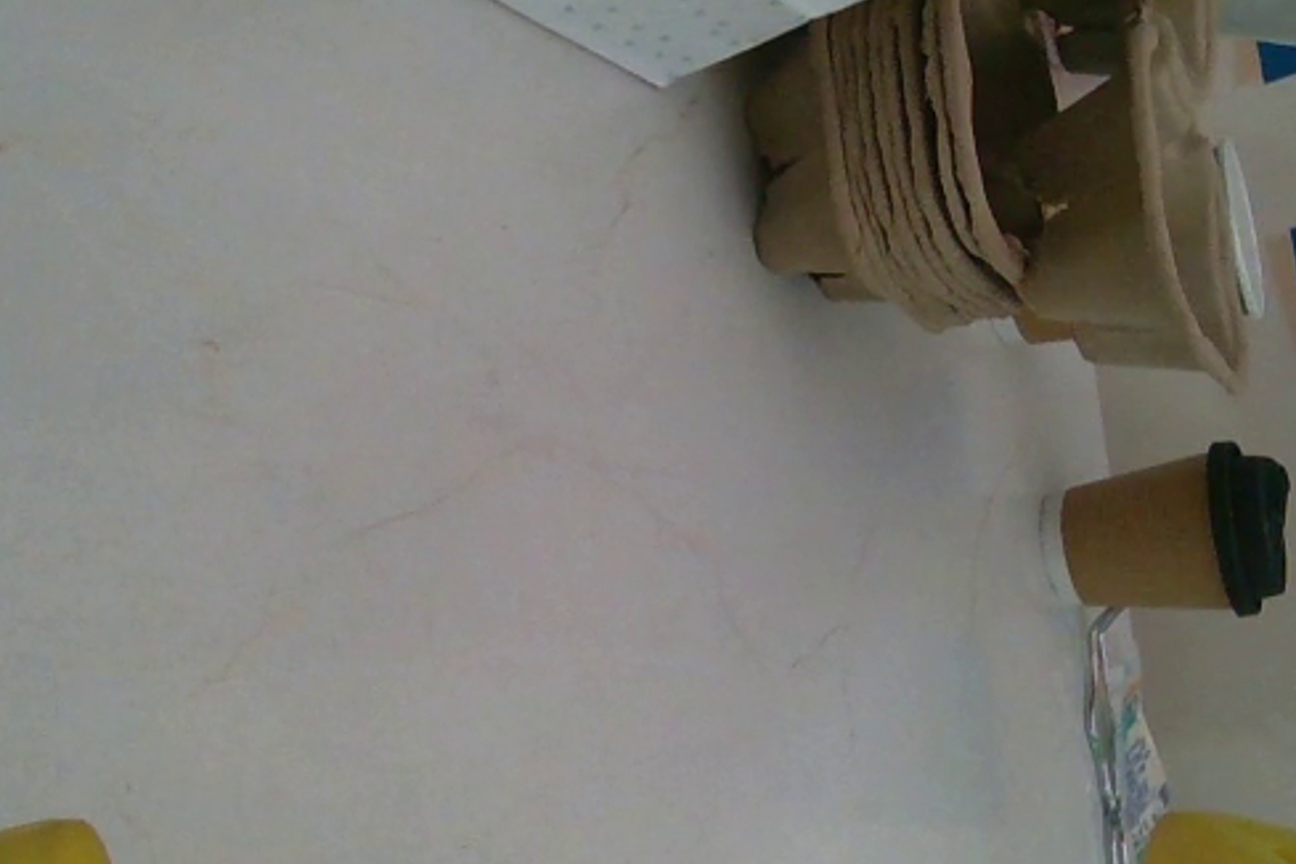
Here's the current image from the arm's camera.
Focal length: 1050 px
Query: How much is the width of the cup at pixel (1172, 536)? I need it in centimetres.
Result: 7.5 cm
